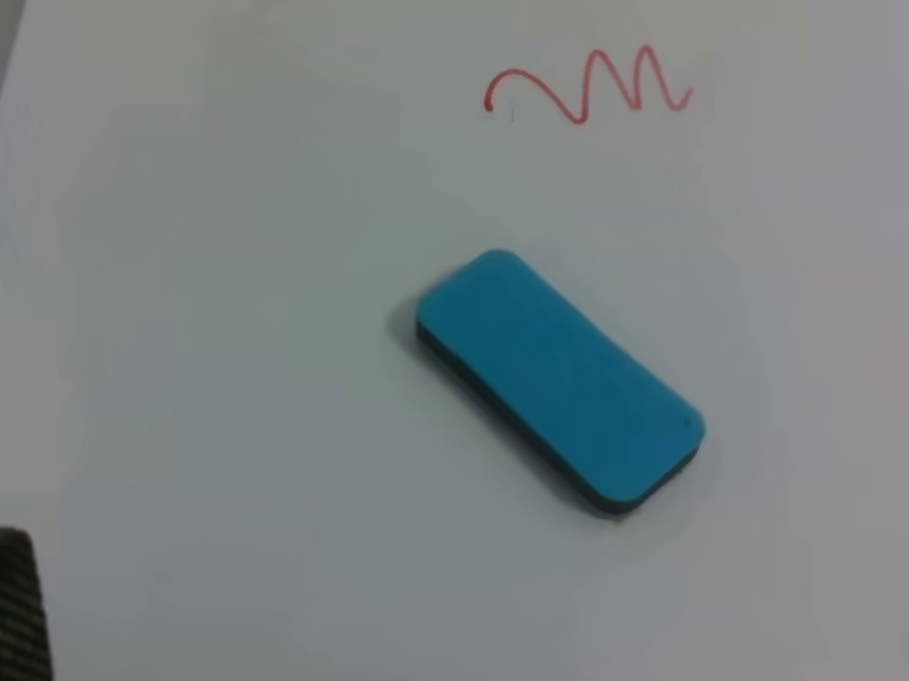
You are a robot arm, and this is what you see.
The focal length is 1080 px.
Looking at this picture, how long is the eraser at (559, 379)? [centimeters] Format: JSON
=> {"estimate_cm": 11.0}
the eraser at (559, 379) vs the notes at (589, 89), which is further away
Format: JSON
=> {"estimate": "notes"}
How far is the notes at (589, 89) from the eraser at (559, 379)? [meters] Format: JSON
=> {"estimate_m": 0.158}
